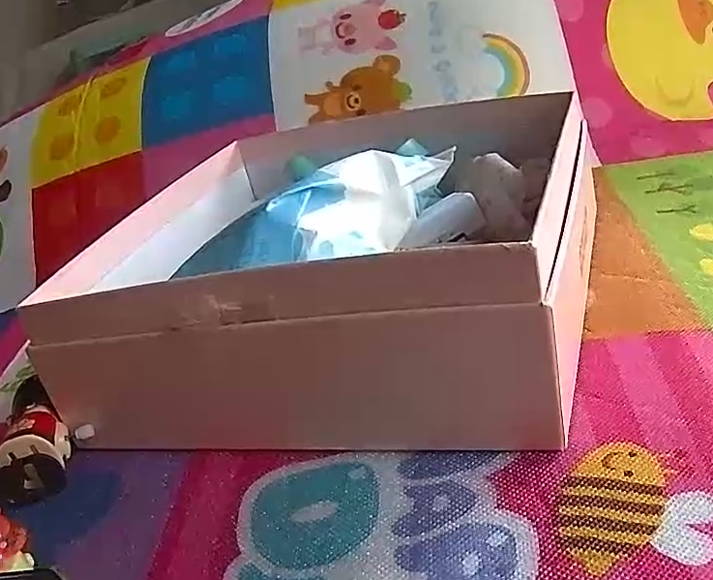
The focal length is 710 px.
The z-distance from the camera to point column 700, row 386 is 21.8 cm.
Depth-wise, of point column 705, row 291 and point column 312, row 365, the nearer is point column 312, row 365.
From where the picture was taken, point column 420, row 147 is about 36.7 cm away.
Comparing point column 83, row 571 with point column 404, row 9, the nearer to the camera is point column 83, row 571.
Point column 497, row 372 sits 20.0 cm from the camera.
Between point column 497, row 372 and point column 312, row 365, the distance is 5.6 cm.
